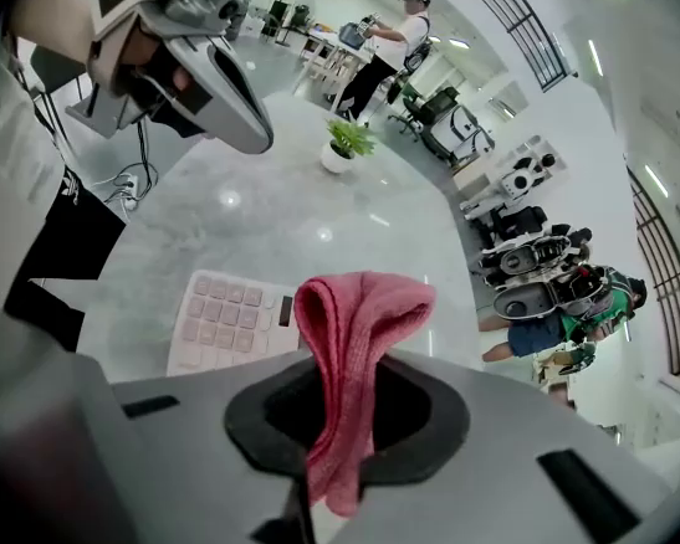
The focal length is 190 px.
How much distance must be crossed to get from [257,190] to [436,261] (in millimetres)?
389

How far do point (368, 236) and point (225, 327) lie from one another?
9.66 inches

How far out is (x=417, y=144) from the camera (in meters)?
2.71

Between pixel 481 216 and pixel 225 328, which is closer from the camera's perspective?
pixel 225 328

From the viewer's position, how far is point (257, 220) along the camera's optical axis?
225 millimetres

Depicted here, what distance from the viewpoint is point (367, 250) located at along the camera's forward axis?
0.990 feet

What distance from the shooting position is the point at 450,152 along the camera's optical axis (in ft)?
9.41

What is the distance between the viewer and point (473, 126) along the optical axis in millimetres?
2319

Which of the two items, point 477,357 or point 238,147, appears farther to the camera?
point 477,357

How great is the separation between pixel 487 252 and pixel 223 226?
10.761 feet

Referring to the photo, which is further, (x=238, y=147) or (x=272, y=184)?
(x=272, y=184)

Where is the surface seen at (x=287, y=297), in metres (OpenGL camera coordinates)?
(-0.054, -0.027, -0.191)

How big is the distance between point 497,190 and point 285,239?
3.33m

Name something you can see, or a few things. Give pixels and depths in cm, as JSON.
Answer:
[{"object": "cloth", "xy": [362, 318], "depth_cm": 7.6}, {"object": "calculator", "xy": [224, 323], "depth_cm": 16.1}]

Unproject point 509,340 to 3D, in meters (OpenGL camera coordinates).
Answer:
(1.331, -0.589, -1.137)

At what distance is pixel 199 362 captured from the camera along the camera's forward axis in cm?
14.1

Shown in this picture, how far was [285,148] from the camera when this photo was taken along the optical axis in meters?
0.28

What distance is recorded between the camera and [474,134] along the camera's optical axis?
254.3cm
